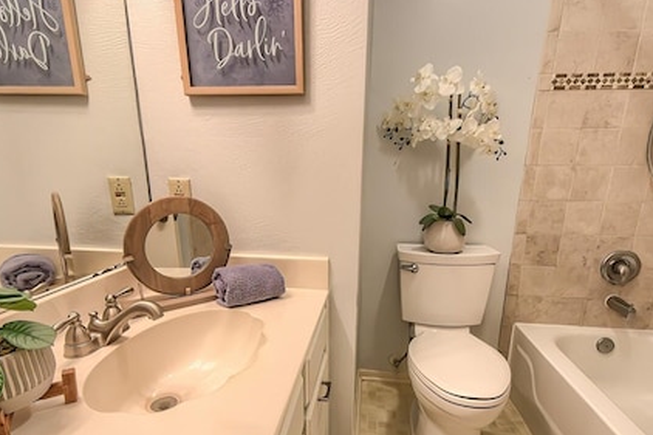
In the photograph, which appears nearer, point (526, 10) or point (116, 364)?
point (116, 364)

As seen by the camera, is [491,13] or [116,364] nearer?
[116,364]

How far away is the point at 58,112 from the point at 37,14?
21cm

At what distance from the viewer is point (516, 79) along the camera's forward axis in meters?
1.64

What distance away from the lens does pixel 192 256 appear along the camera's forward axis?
1.15m

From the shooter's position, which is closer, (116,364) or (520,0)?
(116,364)

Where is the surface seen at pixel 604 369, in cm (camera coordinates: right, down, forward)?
(132, 73, 163)

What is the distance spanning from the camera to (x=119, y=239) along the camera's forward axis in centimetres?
106

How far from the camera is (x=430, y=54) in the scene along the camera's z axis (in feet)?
5.50

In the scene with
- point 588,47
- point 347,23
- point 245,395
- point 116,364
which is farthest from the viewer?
point 588,47

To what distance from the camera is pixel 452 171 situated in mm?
1709

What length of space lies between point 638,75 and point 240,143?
164 cm

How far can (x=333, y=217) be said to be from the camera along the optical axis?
1.12 meters

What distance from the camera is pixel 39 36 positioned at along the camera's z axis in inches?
36.0

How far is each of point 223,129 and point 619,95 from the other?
1614 millimetres

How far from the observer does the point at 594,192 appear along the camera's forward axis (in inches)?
64.0

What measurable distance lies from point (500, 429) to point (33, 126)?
2.02m

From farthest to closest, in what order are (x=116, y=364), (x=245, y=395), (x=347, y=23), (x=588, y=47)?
(x=588, y=47) > (x=347, y=23) > (x=116, y=364) > (x=245, y=395)

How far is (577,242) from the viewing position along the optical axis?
65.4 inches

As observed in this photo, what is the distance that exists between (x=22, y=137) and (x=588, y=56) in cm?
196

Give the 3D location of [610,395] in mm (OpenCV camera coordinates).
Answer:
(1313, 828, 1563)

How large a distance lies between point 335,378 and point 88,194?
36.5 inches

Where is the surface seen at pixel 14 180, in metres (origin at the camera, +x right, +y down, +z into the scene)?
(-0.68, -0.07, 0.83)
